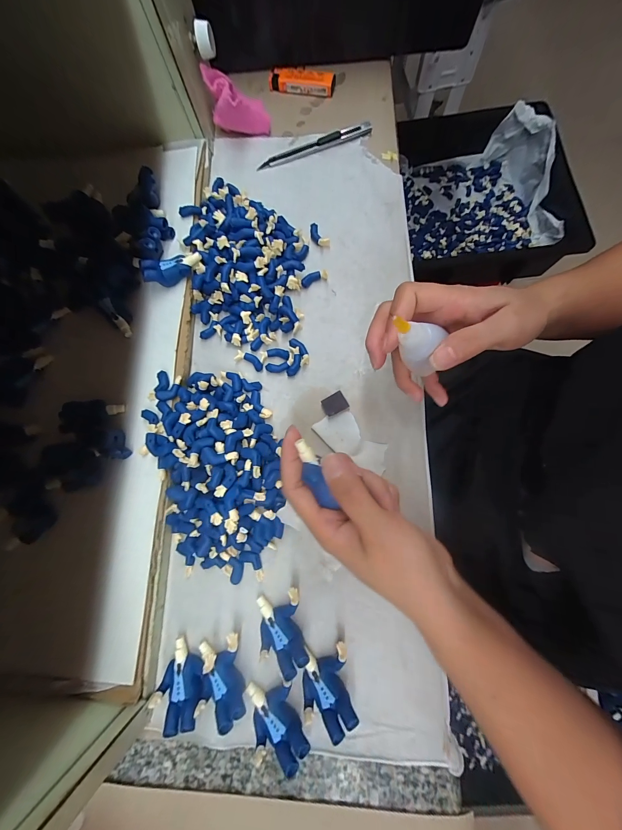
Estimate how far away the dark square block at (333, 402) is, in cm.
27.7
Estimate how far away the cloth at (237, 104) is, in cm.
34.1
